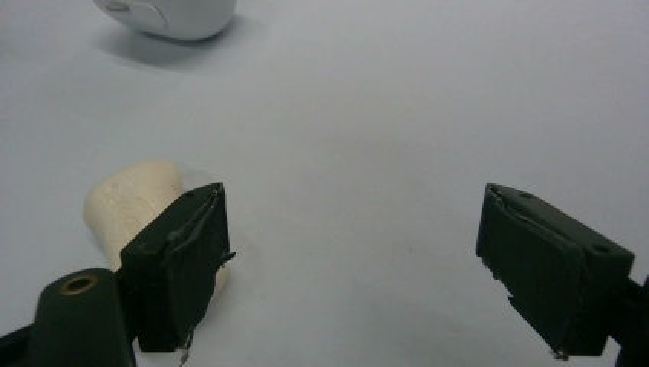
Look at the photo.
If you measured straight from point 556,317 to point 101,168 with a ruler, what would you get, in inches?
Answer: 10
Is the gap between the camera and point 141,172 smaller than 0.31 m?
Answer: yes
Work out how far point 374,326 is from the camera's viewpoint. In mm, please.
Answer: 148
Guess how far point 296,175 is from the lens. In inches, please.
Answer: 8
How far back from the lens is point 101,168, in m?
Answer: 0.22
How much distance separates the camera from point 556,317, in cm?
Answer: 7
